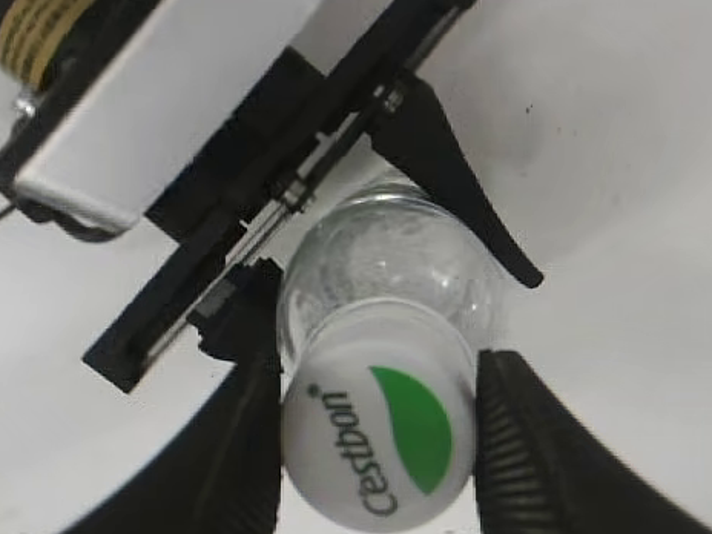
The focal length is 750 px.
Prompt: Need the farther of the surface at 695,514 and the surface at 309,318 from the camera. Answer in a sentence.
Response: Of the two, the surface at 695,514 and the surface at 309,318, the farther is the surface at 695,514.

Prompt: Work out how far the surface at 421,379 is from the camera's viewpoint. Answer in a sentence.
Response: The surface at 421,379 has a depth from the camera of 4.2 inches.

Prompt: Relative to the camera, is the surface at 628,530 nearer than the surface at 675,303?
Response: yes

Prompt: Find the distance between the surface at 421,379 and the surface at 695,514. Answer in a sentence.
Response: The distance of the surface at 421,379 from the surface at 695,514 is about 9.5 inches.

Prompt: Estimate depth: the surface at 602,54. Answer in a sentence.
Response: Measured from the camera, the surface at 602,54 is 10.8 inches away.

